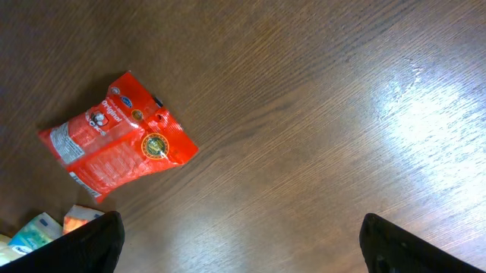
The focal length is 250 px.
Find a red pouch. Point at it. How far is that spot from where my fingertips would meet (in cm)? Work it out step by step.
Where the fingertips would meet: pixel (240, 226), depth ≈ 9.5 cm
Red pouch: pixel (118, 140), depth ≈ 25.4 cm
Forward = object depth - fingertip depth = 25.4 - 9.5 = 15.9 cm
Right of the fingertips ≈ -12.7 cm
Down from the fingertips ≈ -3.0 cm
Total distance = sqrt(forward^2 + right^2 + down^2) = sqrt(15.9^2 + (-12.7)^2 + (-3.0)^2) = 20.6 cm
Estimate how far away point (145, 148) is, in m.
0.259
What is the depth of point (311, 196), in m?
0.303
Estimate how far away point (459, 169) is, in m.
0.271
